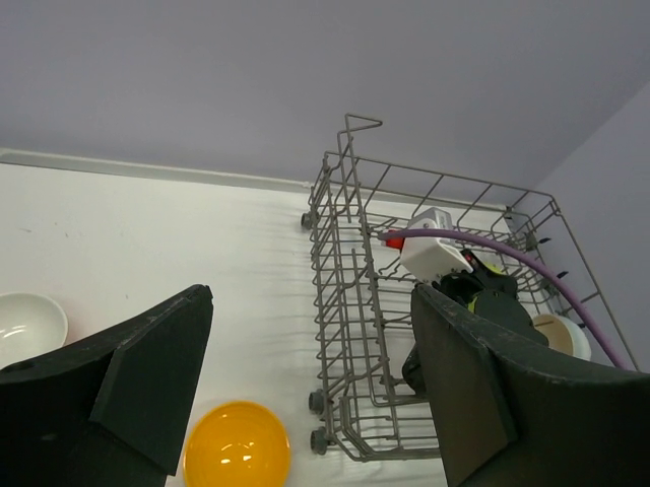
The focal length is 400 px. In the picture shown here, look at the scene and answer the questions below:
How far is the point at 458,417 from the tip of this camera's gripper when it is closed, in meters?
0.068

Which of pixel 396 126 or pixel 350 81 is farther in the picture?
pixel 396 126

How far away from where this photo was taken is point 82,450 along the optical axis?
7.3 cm

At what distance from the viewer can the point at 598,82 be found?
72.1cm

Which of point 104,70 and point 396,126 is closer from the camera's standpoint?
point 104,70

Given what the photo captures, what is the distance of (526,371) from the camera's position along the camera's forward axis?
68 millimetres

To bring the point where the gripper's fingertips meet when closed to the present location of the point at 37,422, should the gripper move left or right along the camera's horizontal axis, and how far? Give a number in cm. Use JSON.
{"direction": "left", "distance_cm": 4.0}

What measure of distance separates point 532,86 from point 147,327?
800mm

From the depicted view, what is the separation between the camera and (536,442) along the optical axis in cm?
6.5

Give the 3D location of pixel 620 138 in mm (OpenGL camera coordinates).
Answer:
(577, 219, -777)

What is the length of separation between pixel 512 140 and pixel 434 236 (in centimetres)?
55.3

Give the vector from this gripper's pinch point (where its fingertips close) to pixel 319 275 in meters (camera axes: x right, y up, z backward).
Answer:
(-0.008, -0.027, -0.507)

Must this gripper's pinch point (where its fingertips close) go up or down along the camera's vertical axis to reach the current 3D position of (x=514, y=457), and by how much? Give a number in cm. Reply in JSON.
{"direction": "down", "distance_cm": 2.2}

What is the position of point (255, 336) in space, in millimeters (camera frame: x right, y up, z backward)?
(-111, -134, -609)

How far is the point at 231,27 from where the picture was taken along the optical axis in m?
0.555

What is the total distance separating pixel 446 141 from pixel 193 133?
48.2 cm

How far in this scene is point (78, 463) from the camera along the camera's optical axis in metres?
0.073

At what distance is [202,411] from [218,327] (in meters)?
0.122

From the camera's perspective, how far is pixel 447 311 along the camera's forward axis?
0.368 feet

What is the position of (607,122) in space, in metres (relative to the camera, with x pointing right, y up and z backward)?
(0.571, 0.259, -0.802)

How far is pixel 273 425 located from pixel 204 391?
0.364 ft

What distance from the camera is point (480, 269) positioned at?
1.344 feet

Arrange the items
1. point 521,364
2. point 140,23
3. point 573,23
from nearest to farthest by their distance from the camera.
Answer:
point 521,364 < point 140,23 < point 573,23

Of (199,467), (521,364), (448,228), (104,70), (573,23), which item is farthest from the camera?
(573,23)

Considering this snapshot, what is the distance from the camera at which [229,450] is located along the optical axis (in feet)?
1.590

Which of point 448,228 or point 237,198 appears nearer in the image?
point 448,228

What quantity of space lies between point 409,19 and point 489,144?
1.112 feet
